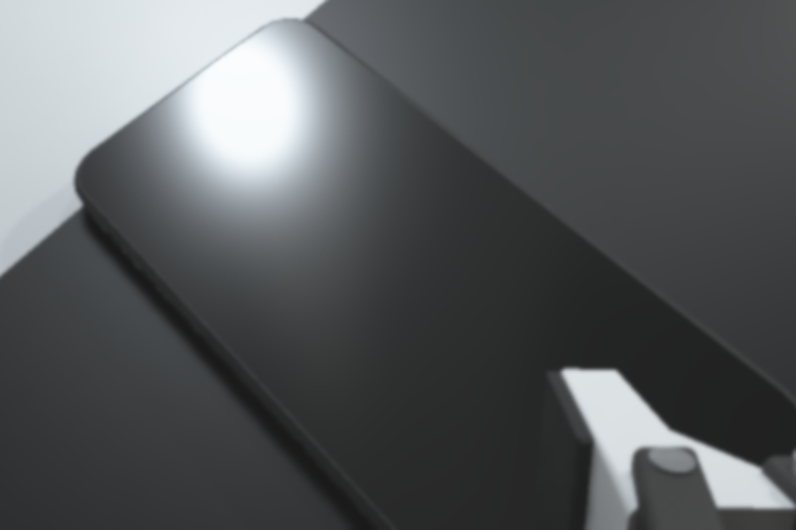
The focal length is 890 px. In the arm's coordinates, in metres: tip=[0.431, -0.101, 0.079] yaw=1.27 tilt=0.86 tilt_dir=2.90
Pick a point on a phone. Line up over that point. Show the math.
Phone: at (398, 285)
Going straight down, the gripper lands at: (291, 528)
Gap right in the image ≈ 0.021 m
Gap up in the image ≈ 0.046 m
Image right, in the arm's axes = (cos(yaw), sin(yaw)) = (cos(1.27), sin(1.27)) = (0.296, 0.955)
Image up, in the arm's axes = (-sin(yaw), cos(yaw)) = (-0.955, 0.296)
Move = gap right × image right + gap up × image up = 0.021 × (0.296, 0.955) + 0.046 × (-0.955, 0.296) = (-0.038, 0.034) m
New position = tip + move = (0.431, -0.101) + (-0.038, 0.034) = (0.393, -0.067) m
Distance to move = √((-0.038)² + 0.034²) = 0.051 m
Lined up already (within 0.02 m)? 0.051 ≥ 0.02, so no
